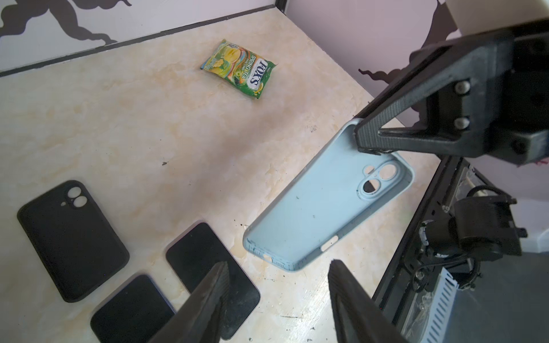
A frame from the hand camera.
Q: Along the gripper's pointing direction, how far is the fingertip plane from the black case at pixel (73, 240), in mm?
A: Approximately 134 mm
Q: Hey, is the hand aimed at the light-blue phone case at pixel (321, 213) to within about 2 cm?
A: No
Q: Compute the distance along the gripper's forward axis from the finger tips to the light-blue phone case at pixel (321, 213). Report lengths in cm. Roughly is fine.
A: Approximately 8 cm
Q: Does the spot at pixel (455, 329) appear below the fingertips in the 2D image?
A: Yes
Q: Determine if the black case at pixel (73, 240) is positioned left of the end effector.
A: Yes
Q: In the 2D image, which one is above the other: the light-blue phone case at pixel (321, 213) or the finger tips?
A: The light-blue phone case at pixel (321, 213)
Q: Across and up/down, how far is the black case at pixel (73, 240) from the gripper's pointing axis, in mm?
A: 279 mm to the left / 120 mm down
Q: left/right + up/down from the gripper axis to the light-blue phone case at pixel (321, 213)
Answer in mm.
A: 42 mm to the right / 30 mm down
